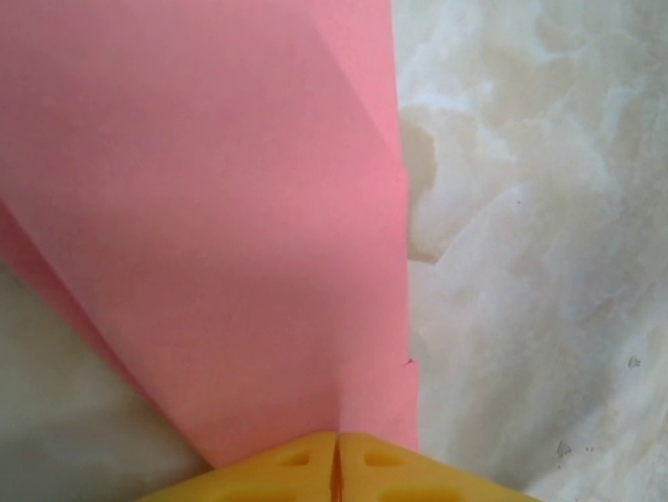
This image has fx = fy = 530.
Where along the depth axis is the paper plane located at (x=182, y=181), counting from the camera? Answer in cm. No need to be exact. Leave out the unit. 6
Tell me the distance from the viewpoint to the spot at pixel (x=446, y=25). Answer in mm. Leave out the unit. 92
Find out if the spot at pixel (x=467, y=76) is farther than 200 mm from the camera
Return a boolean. false
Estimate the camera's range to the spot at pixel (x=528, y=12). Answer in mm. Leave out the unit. 107
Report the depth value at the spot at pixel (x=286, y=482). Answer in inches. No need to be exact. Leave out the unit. 3
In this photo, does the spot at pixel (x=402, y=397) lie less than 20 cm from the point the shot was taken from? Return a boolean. true
